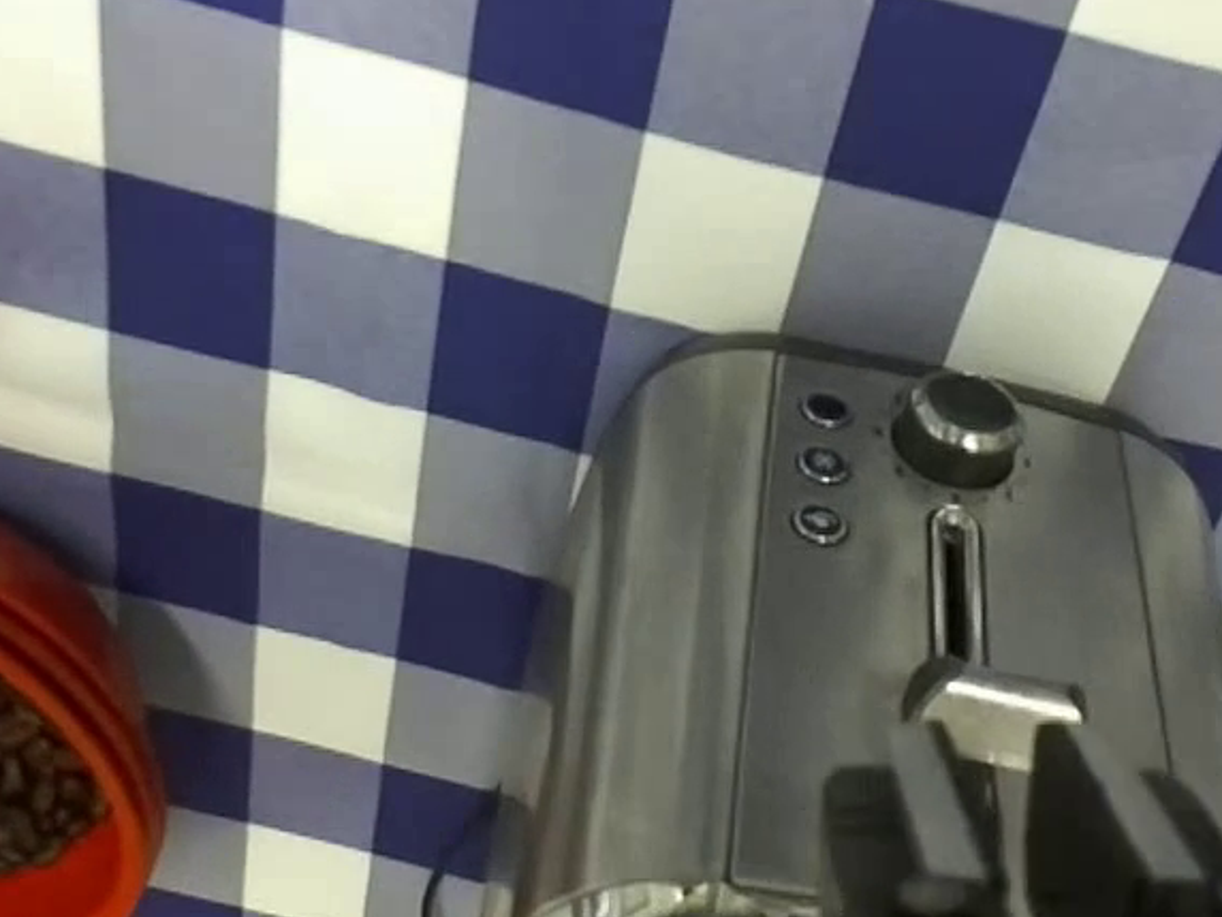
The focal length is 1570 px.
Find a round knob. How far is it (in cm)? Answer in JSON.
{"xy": [958, 428], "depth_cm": 33.0}
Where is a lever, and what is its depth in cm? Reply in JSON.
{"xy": [1000, 700], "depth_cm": 27.7}
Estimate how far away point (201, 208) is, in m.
0.371
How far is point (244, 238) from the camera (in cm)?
37.5
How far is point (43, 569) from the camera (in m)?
0.413
